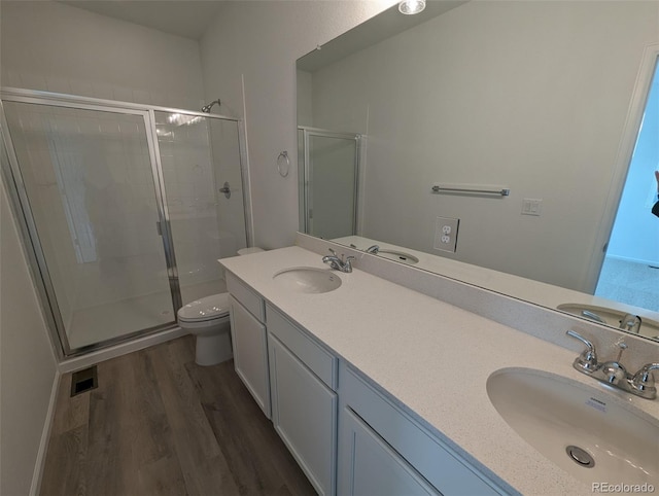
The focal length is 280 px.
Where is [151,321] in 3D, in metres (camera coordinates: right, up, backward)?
(-1.56, -0.65, -2.46)

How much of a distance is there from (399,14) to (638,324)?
1400 millimetres

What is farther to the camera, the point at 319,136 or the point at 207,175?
the point at 207,175

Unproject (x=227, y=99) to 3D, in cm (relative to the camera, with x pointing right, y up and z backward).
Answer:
(-96, 139, -262)

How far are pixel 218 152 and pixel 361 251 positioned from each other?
2042 millimetres

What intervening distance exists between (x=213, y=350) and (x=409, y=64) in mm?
2102

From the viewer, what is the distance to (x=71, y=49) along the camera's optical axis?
239cm

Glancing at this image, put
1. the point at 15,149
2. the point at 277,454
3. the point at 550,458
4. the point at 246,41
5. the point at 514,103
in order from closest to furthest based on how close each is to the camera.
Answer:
the point at 550,458 → the point at 514,103 → the point at 277,454 → the point at 15,149 → the point at 246,41

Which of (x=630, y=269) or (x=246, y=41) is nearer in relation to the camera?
(x=630, y=269)

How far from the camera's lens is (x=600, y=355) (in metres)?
0.78

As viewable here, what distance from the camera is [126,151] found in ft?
8.34

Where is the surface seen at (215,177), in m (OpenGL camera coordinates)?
(-1.18, 0.73, -2.90)

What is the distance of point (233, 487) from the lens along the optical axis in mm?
1249

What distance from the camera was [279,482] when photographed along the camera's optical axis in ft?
4.17

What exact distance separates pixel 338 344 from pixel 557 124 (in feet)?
3.05

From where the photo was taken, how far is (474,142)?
3.36ft

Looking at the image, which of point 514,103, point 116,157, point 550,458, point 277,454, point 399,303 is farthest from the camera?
point 116,157

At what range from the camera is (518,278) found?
3.18 feet

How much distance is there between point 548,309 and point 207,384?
1.91 meters

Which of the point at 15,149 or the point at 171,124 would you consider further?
the point at 171,124

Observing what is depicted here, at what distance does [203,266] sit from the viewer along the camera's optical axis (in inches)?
120

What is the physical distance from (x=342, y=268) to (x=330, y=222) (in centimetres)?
38

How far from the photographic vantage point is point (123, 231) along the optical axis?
8.64 ft
